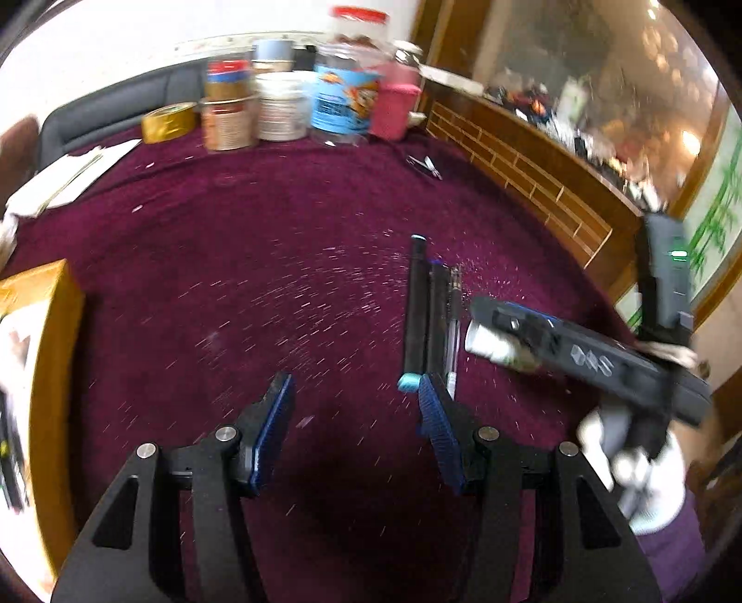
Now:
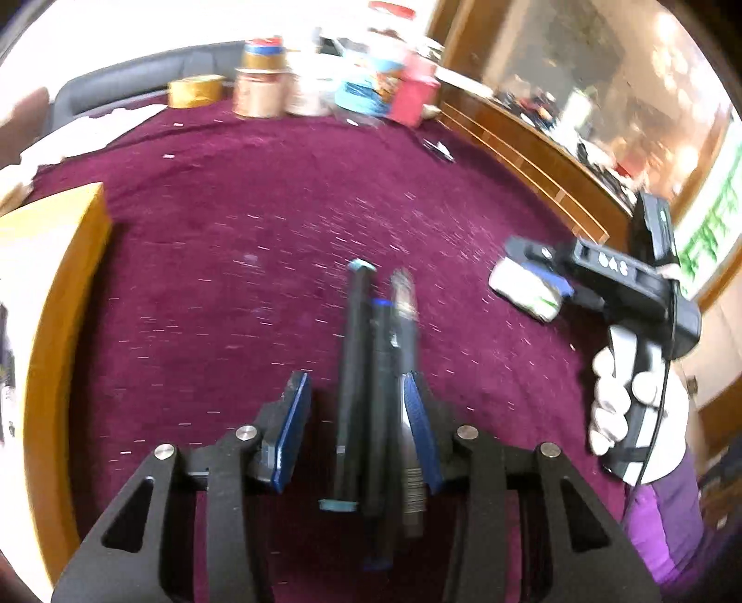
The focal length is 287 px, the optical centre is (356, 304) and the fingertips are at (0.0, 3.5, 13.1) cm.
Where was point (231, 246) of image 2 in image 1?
[195, 322]
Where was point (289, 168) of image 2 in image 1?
[258, 214]
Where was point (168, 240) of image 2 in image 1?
[137, 317]
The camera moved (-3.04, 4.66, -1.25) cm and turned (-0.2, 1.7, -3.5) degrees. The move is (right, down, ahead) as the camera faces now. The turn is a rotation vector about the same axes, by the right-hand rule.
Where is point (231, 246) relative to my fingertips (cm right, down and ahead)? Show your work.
Same point in image 1: (195, 322)
Lens distortion: too large to triangulate
Depth by eye ≈ 18.8 cm
Right of the camera ≈ -9.0 cm
Down from the camera ≈ -4.2 cm
From the fingertips = (right, down, depth) − fingertips = (-9.0, -4.2, 18.8) − (0.0, 3.5, 13.1) = (-9.0, -7.7, 5.7) cm
If I closed now, would that point be between the fingertips? no
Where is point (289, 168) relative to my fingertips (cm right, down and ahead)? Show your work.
Same point in image 1: (258, 214)
Lens distortion: too large to triangulate
Depth by eye ≈ 26.9 cm
Right of the camera ≈ -7.0 cm
Down from the camera ≈ -14.2 cm
From the fingertips = (right, down, depth) − fingertips = (-7.0, -14.2, 26.9) − (0.0, 3.5, 13.1) = (-7.0, -17.7, 13.8) cm
If I closed now, would that point be between the fingertips? no
